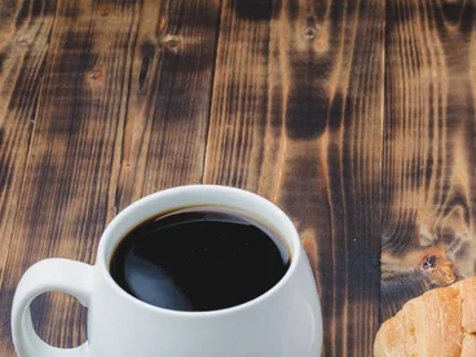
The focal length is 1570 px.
The camera depth at the black coffee is 63.5cm.
The distance from the camera to the white ceramic mug is 60.9cm.
In this image, the depth of the mug handle is roughly 65.6cm.
Between the mug rim and the spot at pixel <111, 69>, the nearer to the camera turns out to be the mug rim.
From where the picture was taken, the spot at pixel <52, 73> is about 83.4cm away.
The spot at pixel <406, 21> sits 86.1cm from the camera.
